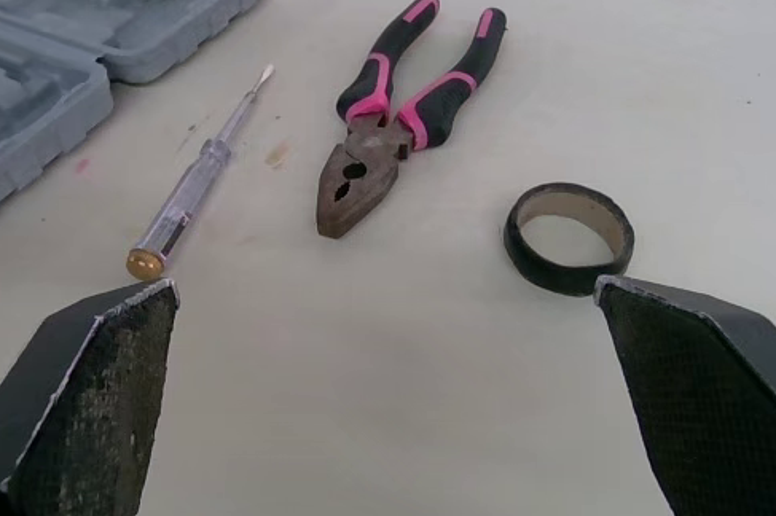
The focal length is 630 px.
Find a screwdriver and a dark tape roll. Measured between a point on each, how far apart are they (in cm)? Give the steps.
Screwdriver: at (147, 257), depth ≈ 21.7 cm
Dark tape roll: at (572, 201), depth ≈ 22.1 cm
Gap across the image ≈ 15.1 cm
Depth gap = 22.1 - 21.7 = 0.4 cm
Distance = sqrt(gap across the image^2 + depth gap^2) = sqrt(15.1^2 + 0.4^2) = 15.1 cm
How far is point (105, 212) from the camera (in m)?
0.242
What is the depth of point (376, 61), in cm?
27.3
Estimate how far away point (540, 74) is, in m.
0.272
